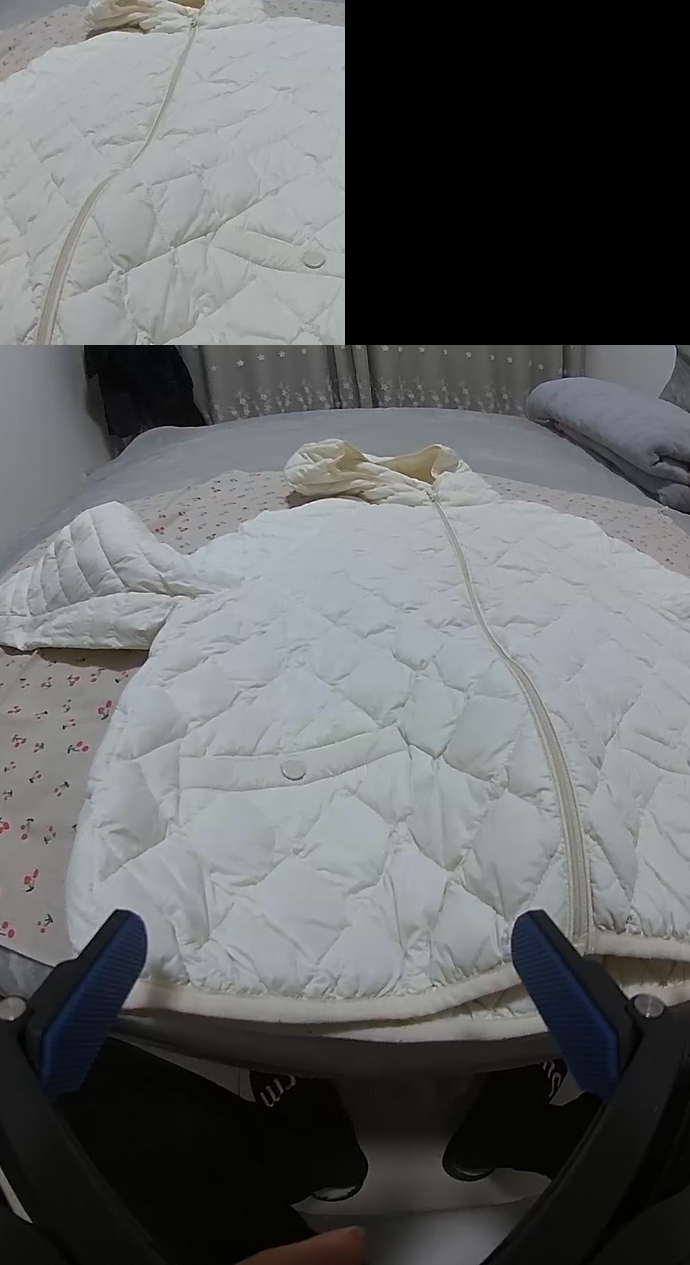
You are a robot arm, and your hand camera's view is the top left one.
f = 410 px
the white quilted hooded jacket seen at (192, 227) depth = 245 mm
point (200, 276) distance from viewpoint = 219 mm
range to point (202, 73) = 436 mm
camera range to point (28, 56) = 702 mm
